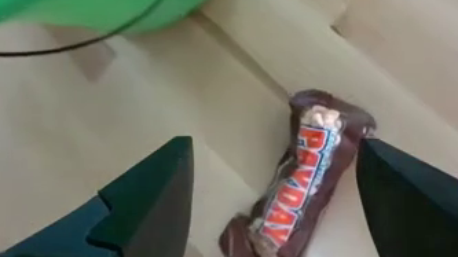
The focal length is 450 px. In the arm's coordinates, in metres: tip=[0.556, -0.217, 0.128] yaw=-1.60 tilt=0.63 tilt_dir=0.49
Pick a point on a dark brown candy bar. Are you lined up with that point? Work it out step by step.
Dark brown candy bar: pixel (292, 195)
Where the gripper would land if lowered vertically: (343, 164)
Offset right in the picture ≈ -0.023 m
Offset up in the picture ≈ -0.014 m
Picture right, in the arm's axes = (cos(yaw), sin(yaw)) = (cos(-1.60), sin(-1.60)) = (-0.029, -1.000)
Picture up, in the arm's axes = (-sin(yaw), cos(yaw)) = (1.000, -0.029)
Move = offset right × picture right + offset up × picture up = -0.023 × (-0.029, -1.000) + (-0.014) × (1.000, -0.029) = (-0.013, 0.023) m
Target = tip + move = (0.556, -0.217) + (-0.013, 0.023) = (0.543, -0.194) m
Length of the move = √((-0.013)² + 0.023²) = 0.026 m
Lined up (within 0.02 m)? 0.026 ≥ 0.02, so no
